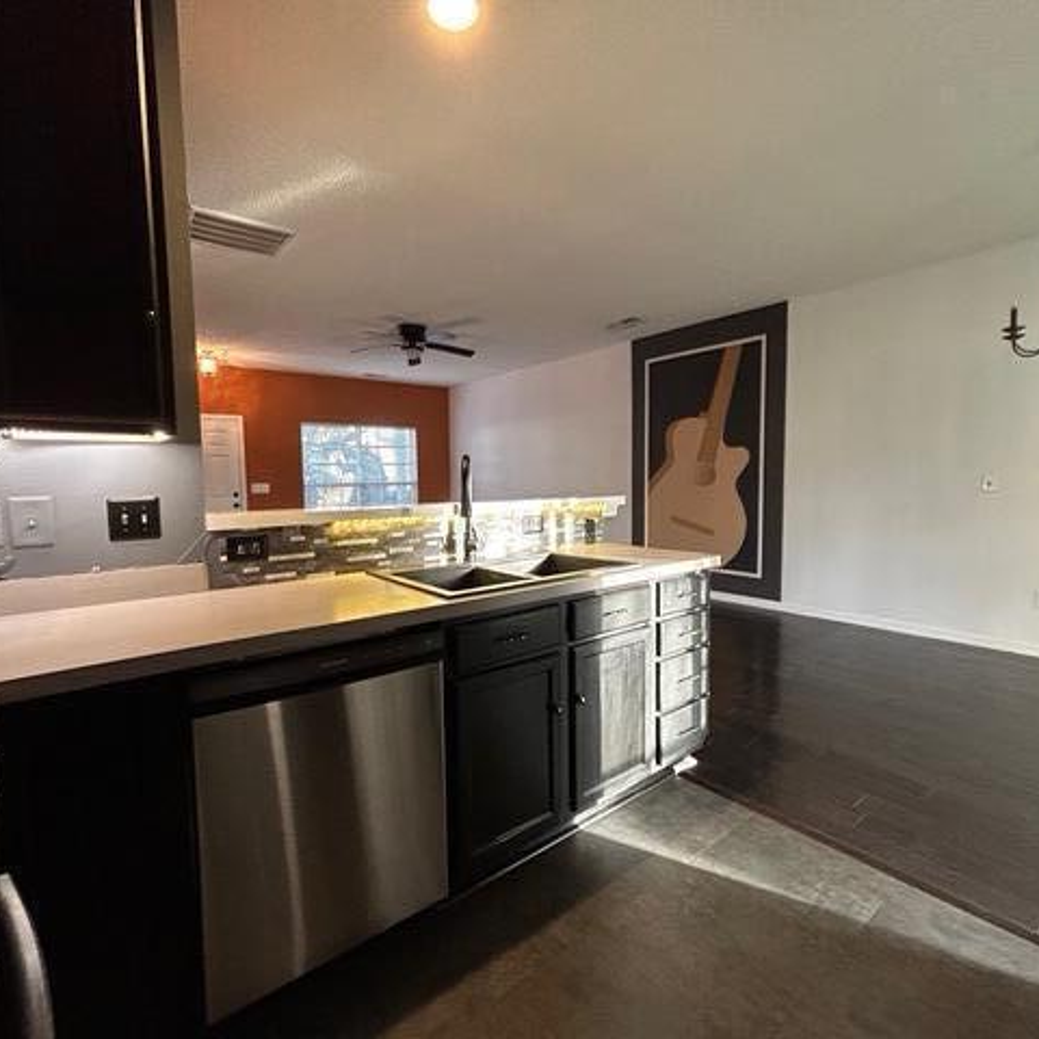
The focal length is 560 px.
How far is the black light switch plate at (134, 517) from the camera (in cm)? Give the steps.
Edges: (107, 519), (161, 519)
Real size ≈ 15.7 cm
Size in pixels = 161 − 107 = 54 px
Distance from the camera = focal length × real size / size in pixels = 560 × 15.7 / 54 = 162.8 cm
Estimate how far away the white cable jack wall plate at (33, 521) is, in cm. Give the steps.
Edges: (30, 495), (30, 547)
Real size ≈ 14.0 cm
Size in pixels = 547 − 495 = 52 px
Distance from the camera = focal length × real size / size in pixels = 560 × 14.0 / 52 = 150.8 cm
